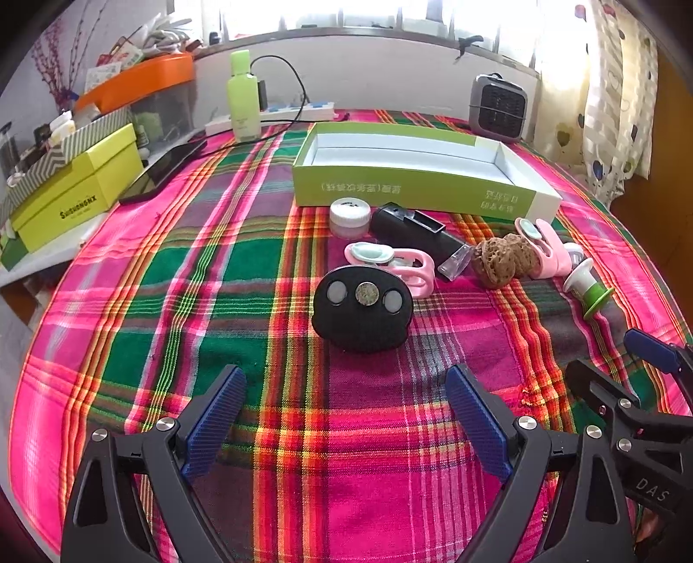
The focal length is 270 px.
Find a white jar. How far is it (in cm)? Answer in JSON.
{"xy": [350, 217], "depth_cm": 16.4}
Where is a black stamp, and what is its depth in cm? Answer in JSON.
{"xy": [418, 232], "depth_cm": 15.3}
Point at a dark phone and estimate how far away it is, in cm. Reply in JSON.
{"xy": [163, 173], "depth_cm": 26.5}
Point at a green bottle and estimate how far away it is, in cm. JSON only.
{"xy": [244, 95], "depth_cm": 29.1}
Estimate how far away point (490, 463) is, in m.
0.063
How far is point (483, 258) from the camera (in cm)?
13.8
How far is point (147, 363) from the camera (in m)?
0.116
